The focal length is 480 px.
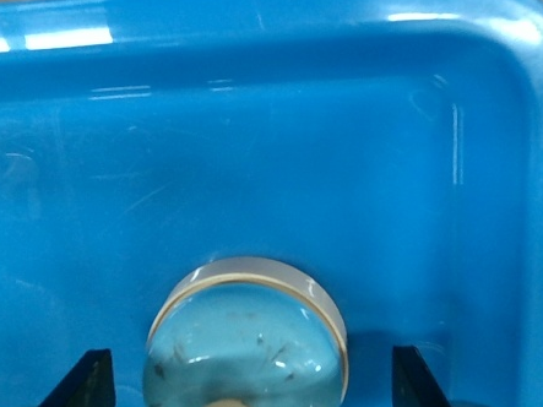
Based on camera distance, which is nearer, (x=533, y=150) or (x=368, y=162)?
(x=533, y=150)

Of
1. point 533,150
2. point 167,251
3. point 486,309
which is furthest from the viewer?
point 167,251

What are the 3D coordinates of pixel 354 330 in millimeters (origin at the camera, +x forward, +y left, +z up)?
(156, -27, -41)

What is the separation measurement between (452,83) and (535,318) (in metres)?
0.065

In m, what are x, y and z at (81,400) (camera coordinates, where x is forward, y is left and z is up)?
(0.129, 0.051, -0.052)

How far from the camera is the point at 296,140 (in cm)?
14.3

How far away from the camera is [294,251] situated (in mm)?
152

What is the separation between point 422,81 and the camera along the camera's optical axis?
0.435 feet

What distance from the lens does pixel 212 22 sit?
10.6 centimetres

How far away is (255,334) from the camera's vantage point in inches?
4.93

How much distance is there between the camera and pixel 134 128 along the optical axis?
0.484 feet

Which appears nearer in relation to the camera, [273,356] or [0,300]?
[273,356]

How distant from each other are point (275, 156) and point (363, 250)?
4.0 centimetres

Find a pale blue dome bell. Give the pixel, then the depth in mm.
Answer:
(245, 372), 123 mm

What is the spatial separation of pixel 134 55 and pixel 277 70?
0.039 m

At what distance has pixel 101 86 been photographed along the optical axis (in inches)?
5.59

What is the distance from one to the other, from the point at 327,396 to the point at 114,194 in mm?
89

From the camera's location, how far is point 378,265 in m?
0.150
